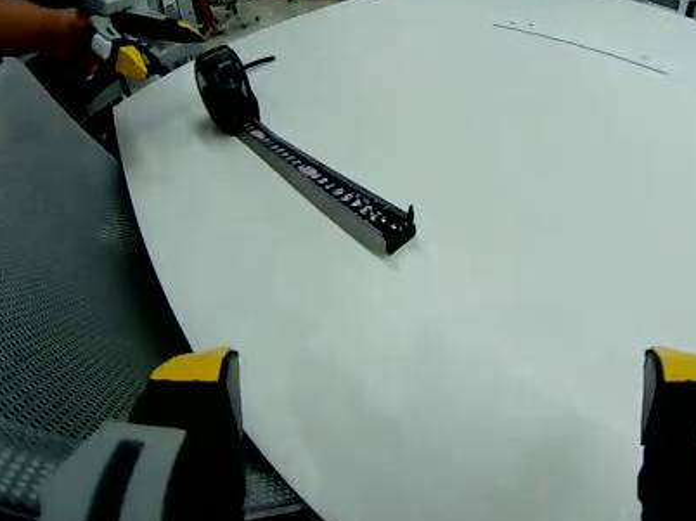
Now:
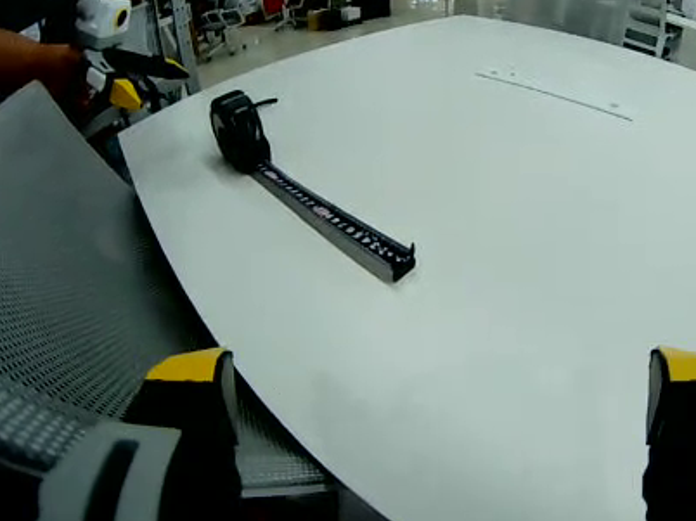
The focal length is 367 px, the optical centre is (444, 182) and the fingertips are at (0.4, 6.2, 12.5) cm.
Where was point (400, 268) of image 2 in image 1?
[396, 237]
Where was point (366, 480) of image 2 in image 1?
[342, 488]
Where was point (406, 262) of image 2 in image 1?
[403, 230]
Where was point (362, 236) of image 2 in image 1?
[352, 198]
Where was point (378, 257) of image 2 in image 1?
[369, 224]
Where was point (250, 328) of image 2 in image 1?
[220, 312]
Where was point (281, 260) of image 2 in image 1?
[260, 231]
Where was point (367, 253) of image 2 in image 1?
[358, 220]
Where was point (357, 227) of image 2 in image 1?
[347, 188]
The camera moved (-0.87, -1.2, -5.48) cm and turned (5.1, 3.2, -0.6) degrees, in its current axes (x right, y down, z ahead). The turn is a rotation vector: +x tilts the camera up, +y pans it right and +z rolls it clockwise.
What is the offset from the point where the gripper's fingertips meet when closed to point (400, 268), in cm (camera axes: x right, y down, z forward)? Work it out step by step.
Match in image 1: (396, 237)
Lens distortion: small
Corrected for the turn = (396, 237) rotated by (-5.1, -3.2, 0.6) degrees = (373, 271)
Parallax in x = 373 - 400 = -27 px
Pixels from centre = 373 - 444 = -71 px
Depth = (focal length * move right - pixels from centre * move ahead) / parallax = (367 * (-0.87) - (-71) * (-5.48)) / (-27) = (-319.29 - 389.08) / (-27) = -708.37 / (-27) = 26.2 cm
Right of the camera: about -3.2 cm
Down from the camera: about 6.3 cm
Offset = (right, down, depth) - fingertips = (-3.2, 6.3, 26.2) - (0.4, 6.2, 12.5) = (-3.6, 0.1, 13.7) cm
Between the fingers? no
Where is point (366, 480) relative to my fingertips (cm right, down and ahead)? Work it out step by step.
Match in image 1: (342, 488)
Lens distortion: too large to triangulate
Depth by eye: about 14.6 cm
Right of the camera: about -4.3 cm
Down from the camera: about 16.2 cm
Offset = (right, down, depth) - fingertips = (-4.3, 16.2, 14.6) - (0.4, 6.2, 12.5) = (-4.7, 10.0, 2.1) cm
Between the fingers? no
